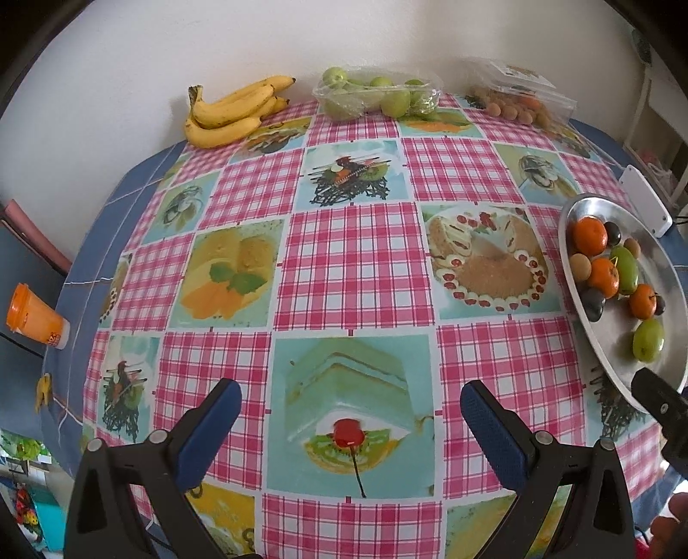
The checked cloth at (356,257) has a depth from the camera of 21.6cm.
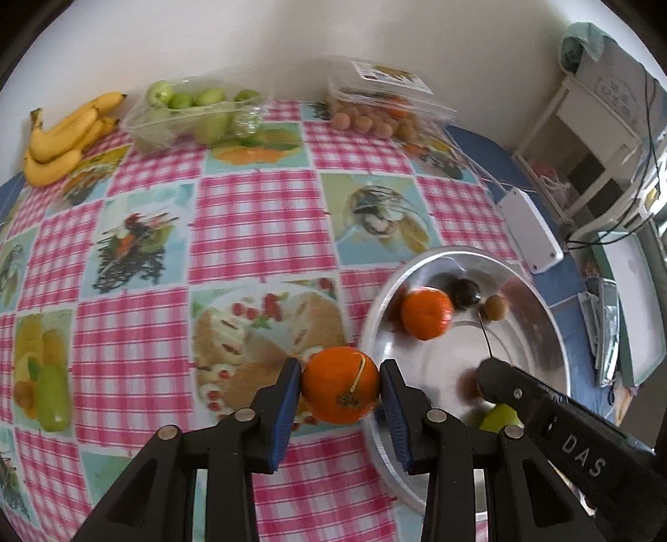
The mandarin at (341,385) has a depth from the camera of 10.1cm.
